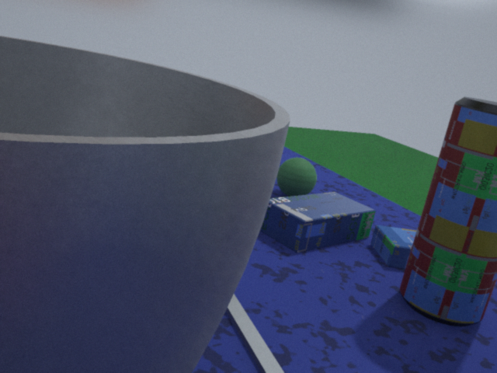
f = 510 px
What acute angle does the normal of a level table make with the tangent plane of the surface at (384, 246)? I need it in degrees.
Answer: 0°
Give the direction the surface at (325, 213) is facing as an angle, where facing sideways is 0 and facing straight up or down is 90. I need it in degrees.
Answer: 89°
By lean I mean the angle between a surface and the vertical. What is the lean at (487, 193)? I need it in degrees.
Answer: 0°
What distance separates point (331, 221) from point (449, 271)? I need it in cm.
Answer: 10.8 cm
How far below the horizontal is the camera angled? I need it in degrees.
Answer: 17°
